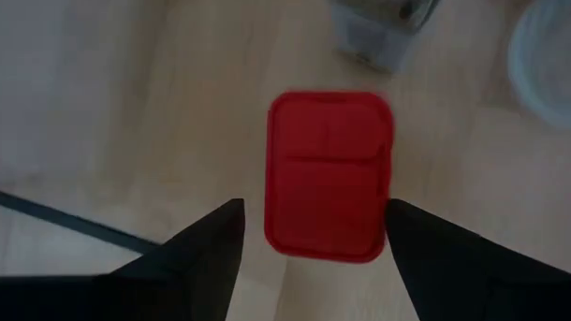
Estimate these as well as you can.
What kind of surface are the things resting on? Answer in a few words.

A light wooden surface

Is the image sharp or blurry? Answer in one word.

Blurry

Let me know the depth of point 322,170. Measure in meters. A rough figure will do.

I'd estimate 0.11 m.

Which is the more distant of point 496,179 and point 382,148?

I think point 496,179.

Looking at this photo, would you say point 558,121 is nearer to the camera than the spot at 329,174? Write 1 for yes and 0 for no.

0

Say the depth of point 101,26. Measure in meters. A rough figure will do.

I'd say 0.23 m.

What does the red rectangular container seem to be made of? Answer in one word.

Plastic

